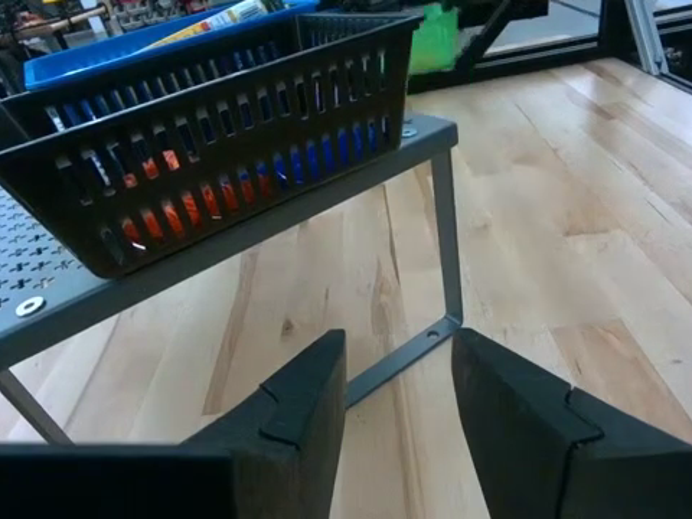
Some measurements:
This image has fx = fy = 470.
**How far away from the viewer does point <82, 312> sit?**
161 mm

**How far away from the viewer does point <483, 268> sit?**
334 mm

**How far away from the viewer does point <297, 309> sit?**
342 mm

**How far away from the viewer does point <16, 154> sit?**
131 mm

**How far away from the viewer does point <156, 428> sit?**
281 mm

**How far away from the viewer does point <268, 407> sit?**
67 mm

